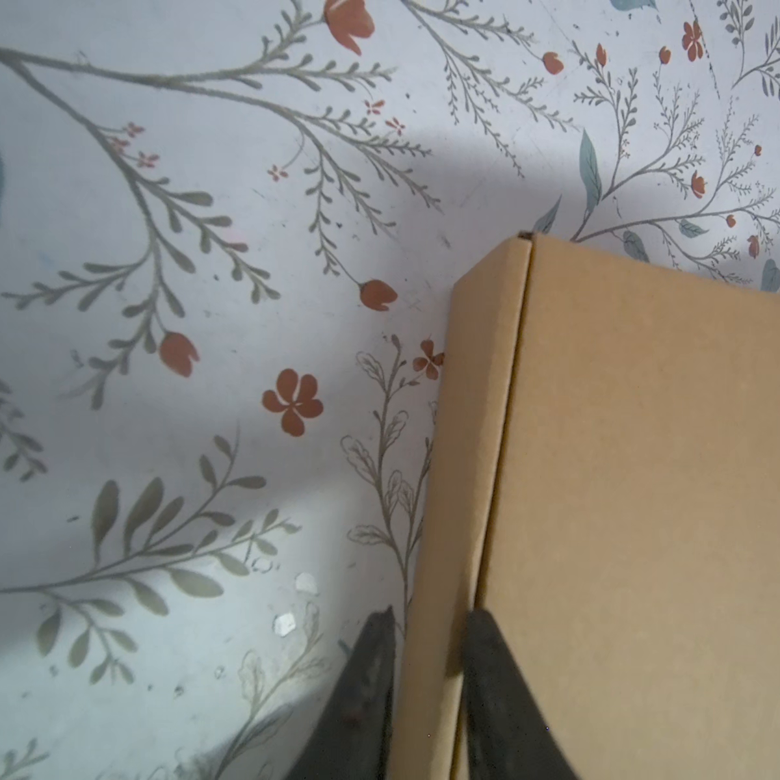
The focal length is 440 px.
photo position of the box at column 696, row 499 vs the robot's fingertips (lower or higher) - Higher
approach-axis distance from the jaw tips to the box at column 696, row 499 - 0.03 meters
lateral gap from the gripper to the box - Right by 0.07 meters
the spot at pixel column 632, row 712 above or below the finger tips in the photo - Below
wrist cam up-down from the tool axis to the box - Up by 0.01 meters
